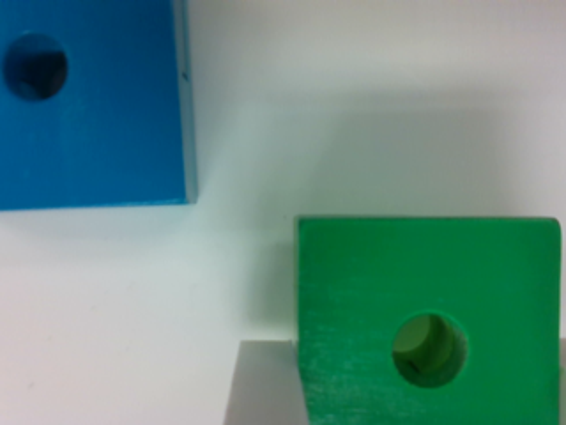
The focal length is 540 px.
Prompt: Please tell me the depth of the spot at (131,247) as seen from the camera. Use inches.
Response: 6

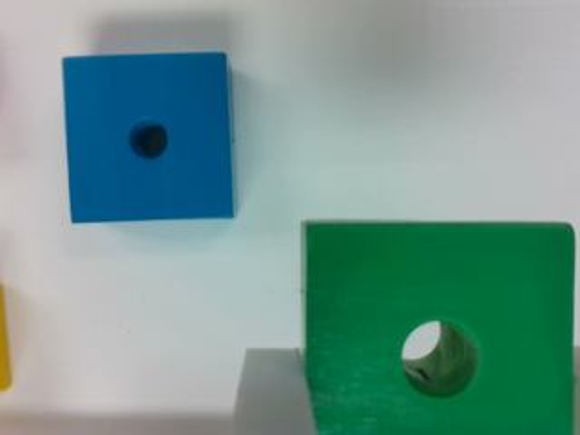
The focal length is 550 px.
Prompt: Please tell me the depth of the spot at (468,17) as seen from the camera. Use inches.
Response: 10

